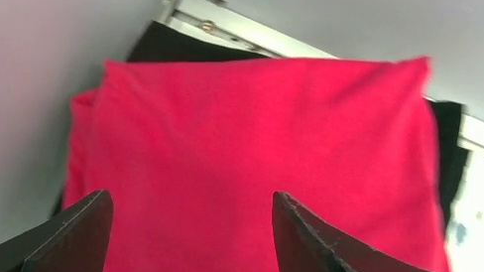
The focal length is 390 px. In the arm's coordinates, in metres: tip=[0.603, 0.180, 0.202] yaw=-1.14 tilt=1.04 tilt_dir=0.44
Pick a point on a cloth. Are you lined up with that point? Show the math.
Cloth: pixel (190, 146)
Going straight down, the gripper lands at: (199, 204)
Error right in the image ≈ -0.006 m
Error up in the image ≈ 0.037 m
Image right, in the arm's axes = (cos(yaw), sin(yaw)) = (cos(-1.14), sin(-1.14)) = (0.418, -0.909)
Image up, in the arm's axes = (-sin(yaw), cos(yaw)) = (0.909, 0.418)
Move = error right * image right + error up * image up = -0.006 * (0.418, -0.909) + 0.037 * (0.909, 0.418) = (0.031, 0.021) m
Target = tip + move = (0.603, 0.180) + (0.031, 0.021) = (0.634, 0.201) m
Length of the move = sqrt(0.031^2 + 0.021^2) = 0.037 m
Lined up (within 0.02 m)? 0.037 >= 0.02, so no
